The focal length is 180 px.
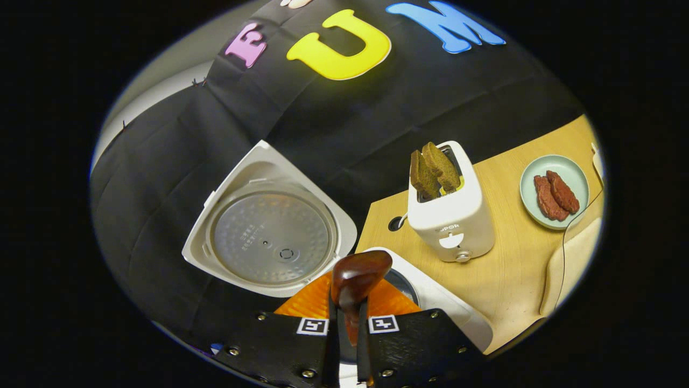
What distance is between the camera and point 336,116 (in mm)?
551

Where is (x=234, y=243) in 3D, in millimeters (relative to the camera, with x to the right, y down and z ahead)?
(-152, 72, 193)

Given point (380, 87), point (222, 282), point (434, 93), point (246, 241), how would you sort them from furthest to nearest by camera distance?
point (222, 282)
point (380, 87)
point (434, 93)
point (246, 241)

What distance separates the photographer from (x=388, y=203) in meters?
0.61

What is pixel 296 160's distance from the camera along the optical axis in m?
0.74

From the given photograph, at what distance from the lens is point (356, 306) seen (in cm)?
8.6

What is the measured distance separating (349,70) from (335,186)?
0.56 m

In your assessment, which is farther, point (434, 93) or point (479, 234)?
point (434, 93)

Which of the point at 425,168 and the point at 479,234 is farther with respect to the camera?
the point at 425,168

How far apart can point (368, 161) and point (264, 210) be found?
1.690ft

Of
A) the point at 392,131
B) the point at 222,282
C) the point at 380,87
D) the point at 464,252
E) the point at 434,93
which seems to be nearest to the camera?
the point at 464,252

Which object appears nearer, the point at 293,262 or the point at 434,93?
the point at 293,262

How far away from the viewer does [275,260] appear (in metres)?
0.22

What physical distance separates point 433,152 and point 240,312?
1.05 m

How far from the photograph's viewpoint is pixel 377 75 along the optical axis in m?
0.40

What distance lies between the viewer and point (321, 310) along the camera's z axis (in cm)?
7.9

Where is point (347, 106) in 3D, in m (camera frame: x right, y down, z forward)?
(0.006, -0.343, 0.512)

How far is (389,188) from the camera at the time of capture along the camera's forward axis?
0.70m

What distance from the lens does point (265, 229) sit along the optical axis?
8.05 inches

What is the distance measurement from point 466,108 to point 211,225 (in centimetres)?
66.3

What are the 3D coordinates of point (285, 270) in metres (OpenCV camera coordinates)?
(-0.094, 0.128, 0.232)

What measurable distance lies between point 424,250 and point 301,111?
653mm

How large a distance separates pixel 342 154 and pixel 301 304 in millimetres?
631
